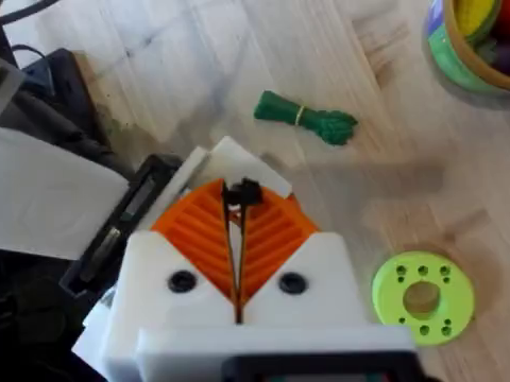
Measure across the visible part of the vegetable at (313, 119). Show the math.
Real size: about 9.8 cm
Endpoints: (260, 100), (352, 134)
Size in pixels = sqrt((352 - 260)^2 + (134 - 100)^2) = 98 px
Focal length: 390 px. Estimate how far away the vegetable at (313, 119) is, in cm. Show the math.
Distance = focal length * real size / size in pixels = 390 * 9.8 / 98 = 39.0 cm
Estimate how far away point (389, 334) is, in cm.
10.3
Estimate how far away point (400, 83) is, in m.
0.40
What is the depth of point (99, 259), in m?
0.23
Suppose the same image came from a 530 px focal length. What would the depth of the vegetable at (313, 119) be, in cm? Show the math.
Distance = focal length * real size / size in pixels = 530 * 9.8 / 98 = 53.0 cm
